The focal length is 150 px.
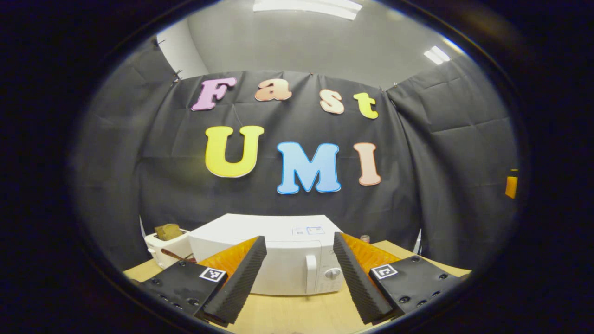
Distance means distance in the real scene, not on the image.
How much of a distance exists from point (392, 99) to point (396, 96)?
0.071m

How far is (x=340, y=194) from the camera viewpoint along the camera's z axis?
856 millimetres

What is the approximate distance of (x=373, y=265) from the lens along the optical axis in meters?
0.071

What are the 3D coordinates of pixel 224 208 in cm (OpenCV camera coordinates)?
(-40.2, 24.2, 71.7)

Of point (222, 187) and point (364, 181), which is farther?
point (364, 181)

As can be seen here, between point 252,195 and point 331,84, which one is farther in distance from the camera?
point 331,84

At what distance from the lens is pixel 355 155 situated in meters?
0.930

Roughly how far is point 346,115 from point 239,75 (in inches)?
38.94

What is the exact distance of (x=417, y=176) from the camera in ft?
2.727

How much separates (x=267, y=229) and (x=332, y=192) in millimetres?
533

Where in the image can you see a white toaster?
(169, 245)

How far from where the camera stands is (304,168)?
0.847 metres

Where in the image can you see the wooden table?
(297,313)

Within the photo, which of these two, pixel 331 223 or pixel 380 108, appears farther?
pixel 380 108

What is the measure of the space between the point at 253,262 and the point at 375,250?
0.340 ft

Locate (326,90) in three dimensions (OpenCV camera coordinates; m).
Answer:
(0.242, -0.759, 1.066)

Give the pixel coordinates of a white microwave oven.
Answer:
(278, 259)

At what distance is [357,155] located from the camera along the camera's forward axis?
3.052ft

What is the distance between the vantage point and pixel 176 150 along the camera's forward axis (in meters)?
0.683

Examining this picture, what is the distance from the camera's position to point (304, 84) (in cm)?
105.2
